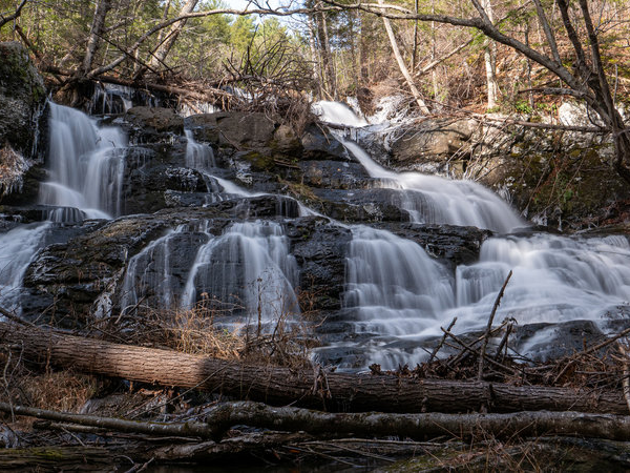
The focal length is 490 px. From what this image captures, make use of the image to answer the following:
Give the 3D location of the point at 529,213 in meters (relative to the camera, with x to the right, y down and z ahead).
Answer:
(5.95, -0.63, 13.63)

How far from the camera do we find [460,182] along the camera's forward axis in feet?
48.5

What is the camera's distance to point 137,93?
16275 mm

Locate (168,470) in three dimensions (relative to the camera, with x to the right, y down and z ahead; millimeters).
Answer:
(-871, 1388, 2878)

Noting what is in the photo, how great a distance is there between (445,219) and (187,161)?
708 cm

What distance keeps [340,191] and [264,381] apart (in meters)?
10.1

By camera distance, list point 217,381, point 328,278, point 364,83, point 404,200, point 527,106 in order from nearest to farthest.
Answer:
point 217,381, point 328,278, point 404,200, point 527,106, point 364,83

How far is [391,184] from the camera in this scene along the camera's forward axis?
46.4 feet

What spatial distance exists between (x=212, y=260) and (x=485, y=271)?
4890 mm

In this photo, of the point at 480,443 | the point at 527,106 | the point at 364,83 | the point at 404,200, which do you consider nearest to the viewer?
the point at 480,443

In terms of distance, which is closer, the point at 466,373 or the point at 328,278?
the point at 466,373

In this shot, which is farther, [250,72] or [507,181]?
[250,72]

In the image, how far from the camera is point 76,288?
7208mm

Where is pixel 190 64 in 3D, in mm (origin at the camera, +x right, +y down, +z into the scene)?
(-5084, -7005, 19778)

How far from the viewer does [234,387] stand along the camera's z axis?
148 inches

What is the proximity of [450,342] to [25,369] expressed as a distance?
15.1 feet

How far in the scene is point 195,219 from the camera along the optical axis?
905 centimetres

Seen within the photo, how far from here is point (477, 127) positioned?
1553 cm

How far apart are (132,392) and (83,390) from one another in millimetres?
448

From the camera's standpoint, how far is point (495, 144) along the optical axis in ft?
49.2

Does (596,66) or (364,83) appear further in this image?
(364,83)

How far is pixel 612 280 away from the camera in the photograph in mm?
9024

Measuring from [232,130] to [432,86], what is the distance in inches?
438
